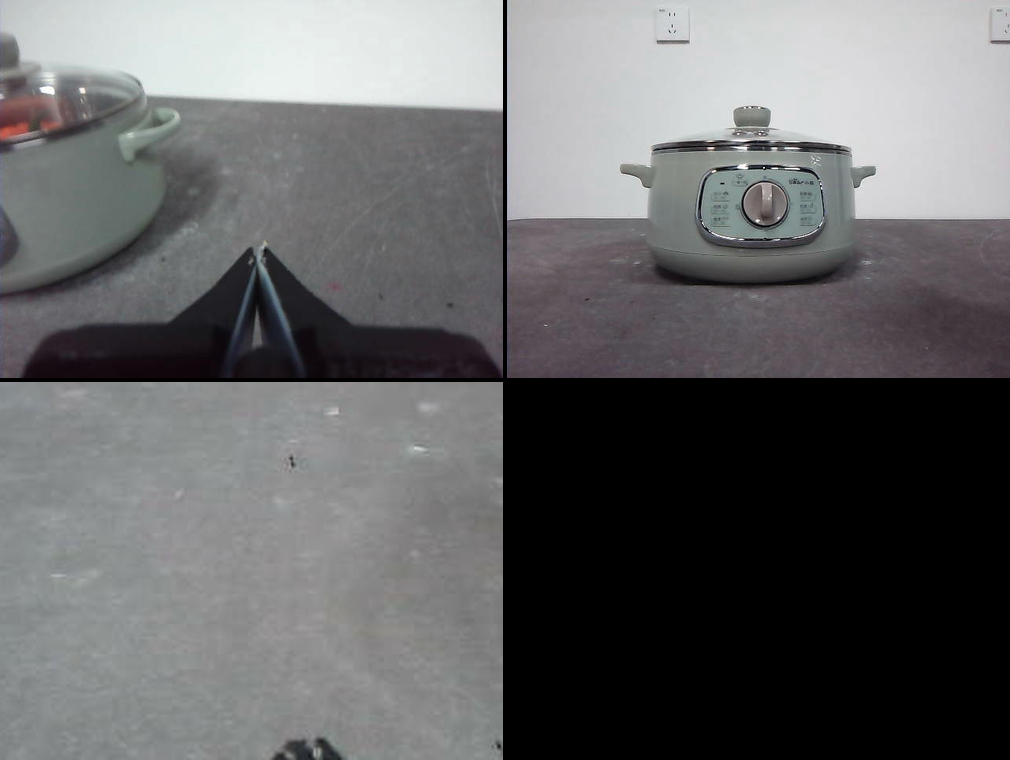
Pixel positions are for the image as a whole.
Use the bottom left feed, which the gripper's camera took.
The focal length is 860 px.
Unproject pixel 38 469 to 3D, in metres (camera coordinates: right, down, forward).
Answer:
(-0.127, -0.060, 0.525)

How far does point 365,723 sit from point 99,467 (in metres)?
0.271

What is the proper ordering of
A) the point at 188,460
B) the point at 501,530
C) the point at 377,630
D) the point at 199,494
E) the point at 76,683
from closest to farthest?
1. the point at 76,683
2. the point at 377,630
3. the point at 501,530
4. the point at 199,494
5. the point at 188,460

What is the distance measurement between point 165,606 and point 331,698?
0.098 metres

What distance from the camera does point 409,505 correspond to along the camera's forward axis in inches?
18.45

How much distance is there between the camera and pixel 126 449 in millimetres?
548

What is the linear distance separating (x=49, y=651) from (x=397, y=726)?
0.494 ft

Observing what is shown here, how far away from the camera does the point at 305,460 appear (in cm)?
52.4

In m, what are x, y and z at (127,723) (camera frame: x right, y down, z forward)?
(-0.047, 0.058, 0.327)

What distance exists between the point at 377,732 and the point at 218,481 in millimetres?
227

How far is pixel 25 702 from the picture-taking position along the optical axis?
0.341 metres

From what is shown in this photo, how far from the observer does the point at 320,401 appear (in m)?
0.604

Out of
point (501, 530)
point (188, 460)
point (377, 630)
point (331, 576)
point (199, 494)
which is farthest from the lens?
point (188, 460)

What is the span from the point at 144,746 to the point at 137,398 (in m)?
0.365

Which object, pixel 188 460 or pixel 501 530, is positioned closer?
pixel 501 530

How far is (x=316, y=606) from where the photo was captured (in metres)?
0.388

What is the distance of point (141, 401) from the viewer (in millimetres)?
618

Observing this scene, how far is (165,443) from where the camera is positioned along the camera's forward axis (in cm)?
55.2

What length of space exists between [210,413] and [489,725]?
1.127 ft

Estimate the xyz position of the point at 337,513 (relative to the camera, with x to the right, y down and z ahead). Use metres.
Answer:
(0.047, -0.031, 0.465)

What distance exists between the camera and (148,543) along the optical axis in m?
0.444

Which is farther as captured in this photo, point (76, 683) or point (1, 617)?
point (1, 617)

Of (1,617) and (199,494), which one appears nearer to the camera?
(1,617)
